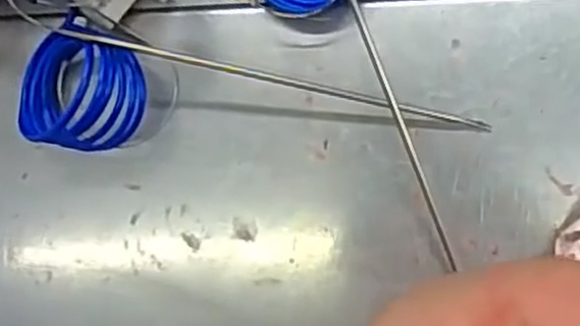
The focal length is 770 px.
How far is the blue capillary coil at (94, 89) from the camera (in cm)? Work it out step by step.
Opposite edges: (19, 93), (147, 93)
True span ≈ 4.7 cm
Span in pixels = 147 - 19 = 128 px
Distance = focal length × true span / span in pixels = 770 × 4.7 / 128 = 28.3 cm
